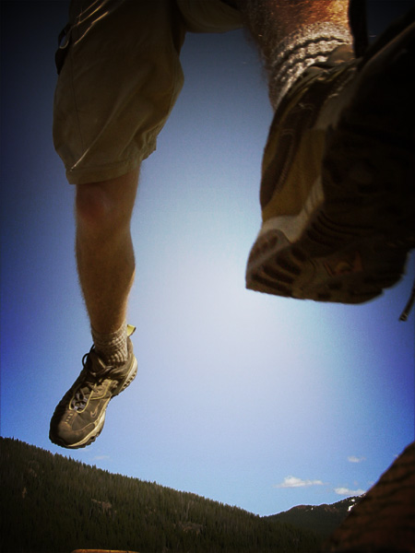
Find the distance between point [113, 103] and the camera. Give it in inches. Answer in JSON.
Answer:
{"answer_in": 34.7}
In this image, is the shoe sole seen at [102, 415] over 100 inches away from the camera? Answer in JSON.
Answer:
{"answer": false}
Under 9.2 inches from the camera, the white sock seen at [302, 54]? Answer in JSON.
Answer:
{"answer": false}
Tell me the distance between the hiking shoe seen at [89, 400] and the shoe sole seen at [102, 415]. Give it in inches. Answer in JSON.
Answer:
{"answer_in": 1.7}
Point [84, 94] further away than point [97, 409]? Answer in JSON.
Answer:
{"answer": false}
